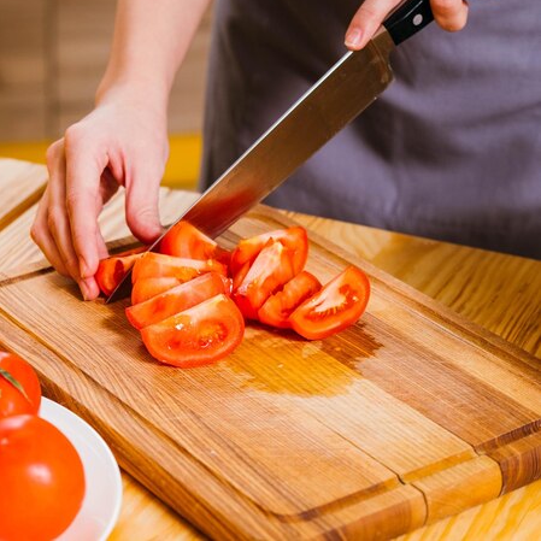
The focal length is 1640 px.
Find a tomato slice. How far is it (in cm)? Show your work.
Pixel: (197, 334)
Opposite edges: (147, 348), (242, 319)
Size in the image = sqrt((242 - 147)^2 + (348 - 319)^2) = 99 px
Actual size: about 5.6 cm
Distance from the camera = focal length * actual size / size in the image = 1640 * 5.6 / 99 = 92.8 cm
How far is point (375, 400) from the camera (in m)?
0.899
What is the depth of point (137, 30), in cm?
110.0
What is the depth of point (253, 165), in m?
0.999
